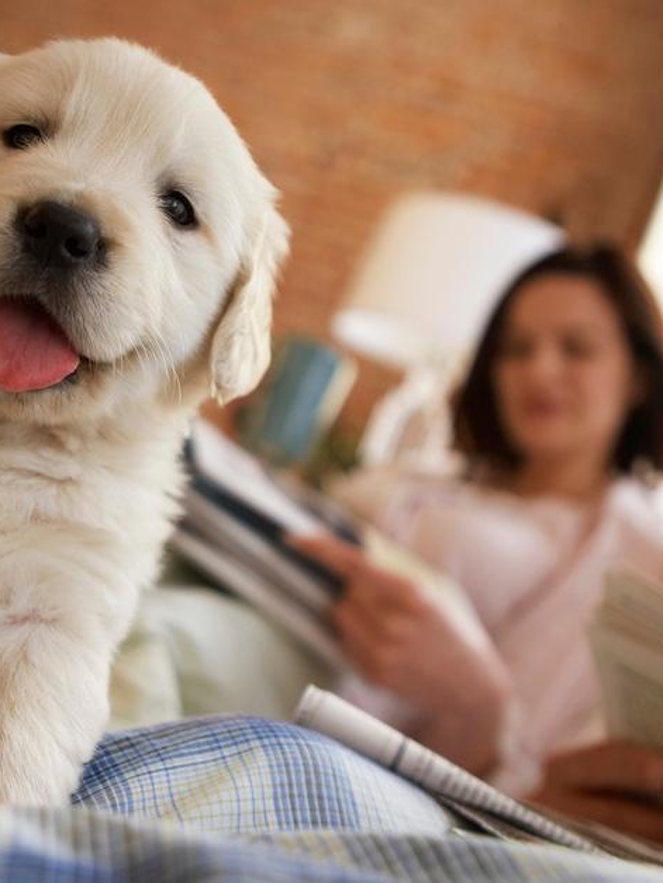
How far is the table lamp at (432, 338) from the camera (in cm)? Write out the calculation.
Endpoints: (496, 201), (362, 466)
Actual span ≈ 29.3 cm
Span in the image = √((496 - 362)² + (466 - 201)²) = 297 px
Focal length ≈ 1510 px
Depth = focal length · actual span / span in the image = 1510 · 29.3 / 297 = 149.0 cm
